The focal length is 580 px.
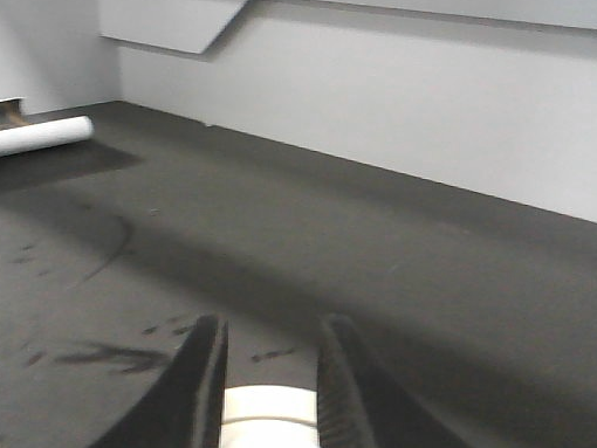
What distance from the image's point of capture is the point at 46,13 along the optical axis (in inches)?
40.08

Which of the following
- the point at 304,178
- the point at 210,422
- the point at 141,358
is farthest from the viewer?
the point at 304,178

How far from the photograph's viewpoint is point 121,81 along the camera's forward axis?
118.7 cm

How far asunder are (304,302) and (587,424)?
0.776 feet

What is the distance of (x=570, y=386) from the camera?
0.46 m

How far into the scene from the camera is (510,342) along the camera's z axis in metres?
0.50

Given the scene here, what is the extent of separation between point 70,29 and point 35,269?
690 millimetres

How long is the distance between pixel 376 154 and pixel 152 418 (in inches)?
33.79

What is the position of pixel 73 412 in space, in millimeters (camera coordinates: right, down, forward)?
(-150, 126, 382)

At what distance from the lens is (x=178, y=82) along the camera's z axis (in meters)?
1.09

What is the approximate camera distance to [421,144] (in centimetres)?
86.7

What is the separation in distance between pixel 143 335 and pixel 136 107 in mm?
789

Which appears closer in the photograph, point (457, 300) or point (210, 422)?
point (210, 422)

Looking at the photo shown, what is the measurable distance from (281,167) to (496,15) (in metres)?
0.35

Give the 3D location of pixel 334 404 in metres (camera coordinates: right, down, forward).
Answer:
(0.005, 0.026, 0.084)

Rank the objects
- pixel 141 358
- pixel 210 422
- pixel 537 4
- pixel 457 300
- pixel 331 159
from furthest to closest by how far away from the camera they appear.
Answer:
pixel 331 159 → pixel 537 4 → pixel 457 300 → pixel 141 358 → pixel 210 422

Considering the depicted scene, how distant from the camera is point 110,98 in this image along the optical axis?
1.19 m

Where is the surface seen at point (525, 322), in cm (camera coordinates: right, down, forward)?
(20.5, 8.9, 53.5)

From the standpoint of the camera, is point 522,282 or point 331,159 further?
point 331,159

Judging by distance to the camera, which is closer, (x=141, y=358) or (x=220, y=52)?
(x=141, y=358)

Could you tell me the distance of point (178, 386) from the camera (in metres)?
0.09

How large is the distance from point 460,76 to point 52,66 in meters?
0.73

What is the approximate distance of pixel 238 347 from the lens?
0.47 metres
